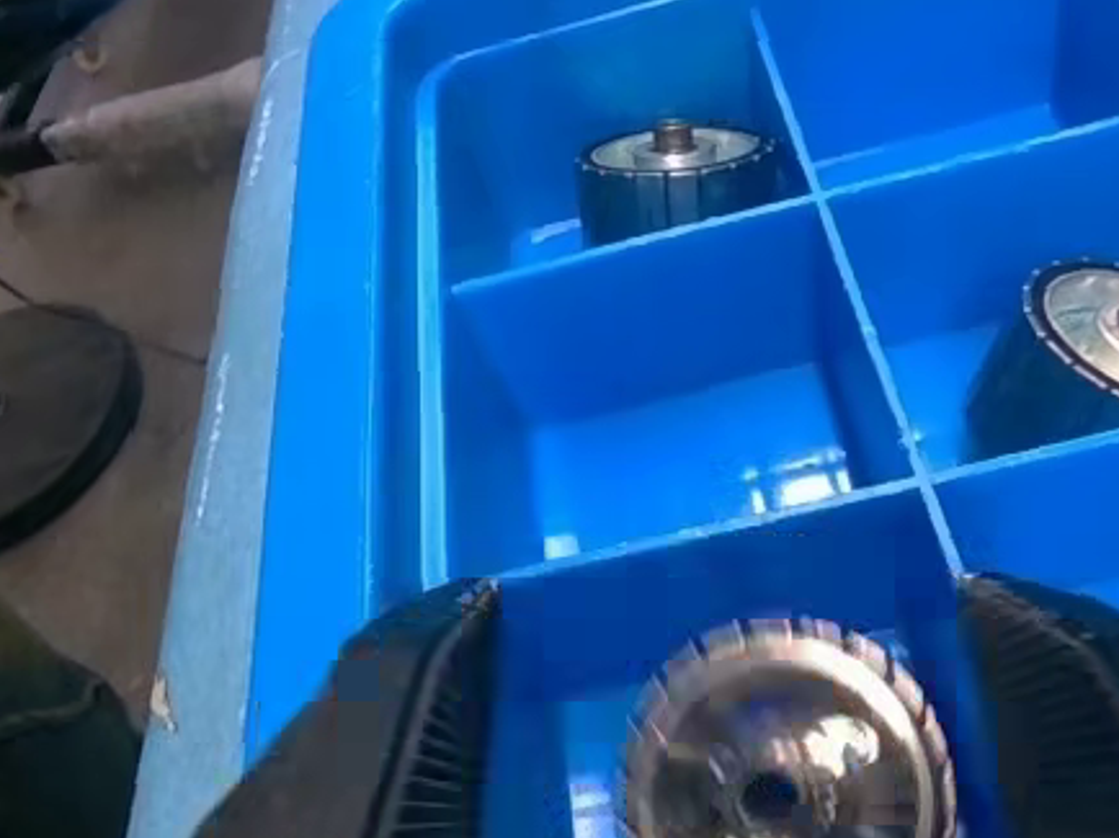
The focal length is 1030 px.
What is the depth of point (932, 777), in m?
0.109
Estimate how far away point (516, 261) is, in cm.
18.7
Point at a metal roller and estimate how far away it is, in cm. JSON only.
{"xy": [790, 805], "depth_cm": 11.1}
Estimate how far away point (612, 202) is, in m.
0.164
